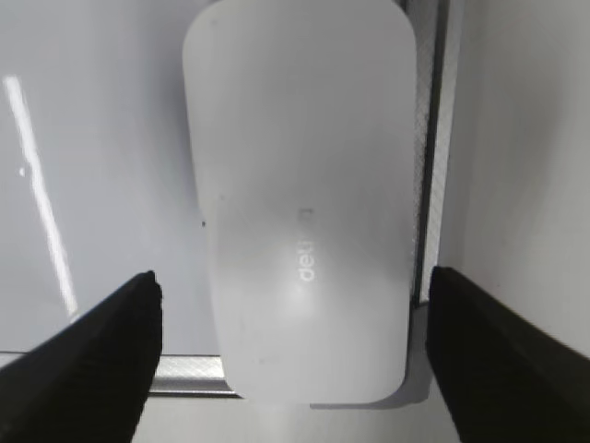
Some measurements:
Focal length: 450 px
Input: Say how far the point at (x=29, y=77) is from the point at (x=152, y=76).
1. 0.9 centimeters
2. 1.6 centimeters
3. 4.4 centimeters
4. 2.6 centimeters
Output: 3. 4.4 centimeters
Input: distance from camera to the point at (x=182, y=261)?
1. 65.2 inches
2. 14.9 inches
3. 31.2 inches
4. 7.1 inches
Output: 4. 7.1 inches
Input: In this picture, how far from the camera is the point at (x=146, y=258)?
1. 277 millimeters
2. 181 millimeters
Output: 2. 181 millimeters
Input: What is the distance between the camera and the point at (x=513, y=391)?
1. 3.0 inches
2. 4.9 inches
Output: 1. 3.0 inches
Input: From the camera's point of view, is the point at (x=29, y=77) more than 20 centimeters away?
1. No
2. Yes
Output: 1. No
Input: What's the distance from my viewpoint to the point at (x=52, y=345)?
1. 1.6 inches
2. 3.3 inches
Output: 2. 3.3 inches
